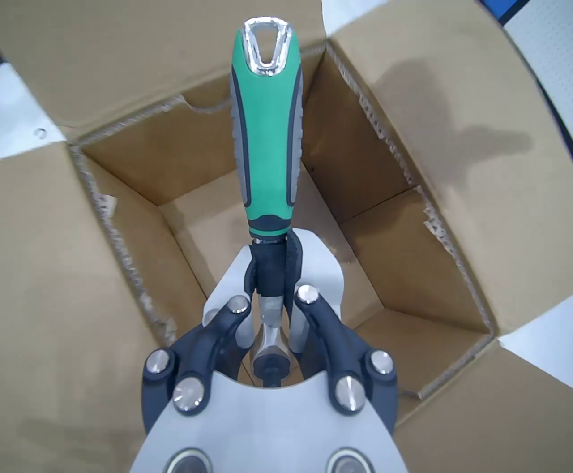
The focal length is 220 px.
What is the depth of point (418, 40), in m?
0.17
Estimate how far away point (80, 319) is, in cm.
12.4
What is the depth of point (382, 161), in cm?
19.8
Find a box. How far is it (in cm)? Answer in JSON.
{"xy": [436, 176], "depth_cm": 17.0}
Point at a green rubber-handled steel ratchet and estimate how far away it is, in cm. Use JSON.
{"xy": [265, 91], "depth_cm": 7.7}
